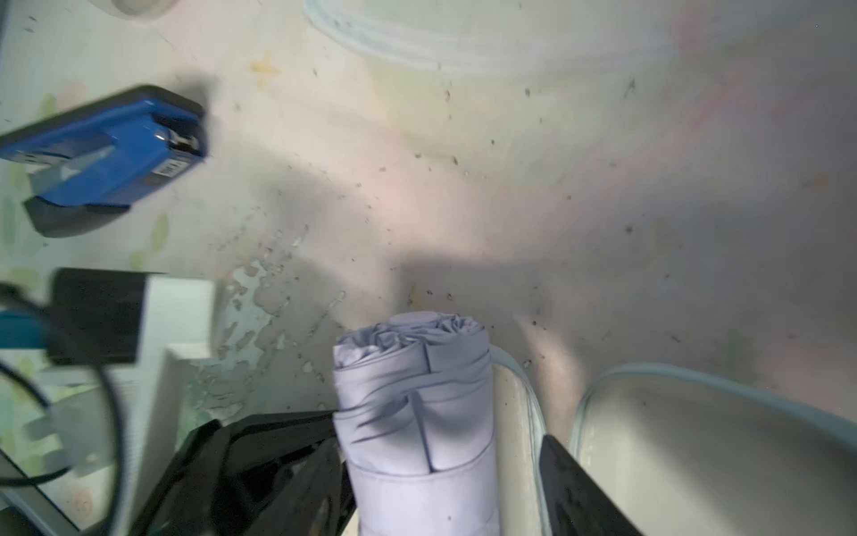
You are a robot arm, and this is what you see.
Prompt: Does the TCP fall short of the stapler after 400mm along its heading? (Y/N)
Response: N

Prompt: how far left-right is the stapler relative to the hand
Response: left 216mm

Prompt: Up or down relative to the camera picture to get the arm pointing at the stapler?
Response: up

